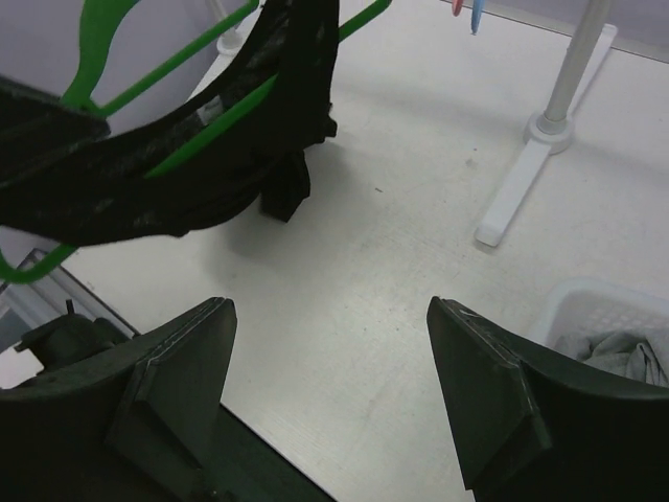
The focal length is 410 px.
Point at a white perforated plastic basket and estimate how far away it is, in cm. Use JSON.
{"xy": [583, 305], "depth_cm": 38.7}
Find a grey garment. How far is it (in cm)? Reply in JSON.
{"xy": [635, 356], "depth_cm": 37.0}
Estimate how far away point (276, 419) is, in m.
0.487
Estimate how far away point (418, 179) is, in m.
0.566
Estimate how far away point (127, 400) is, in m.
0.075
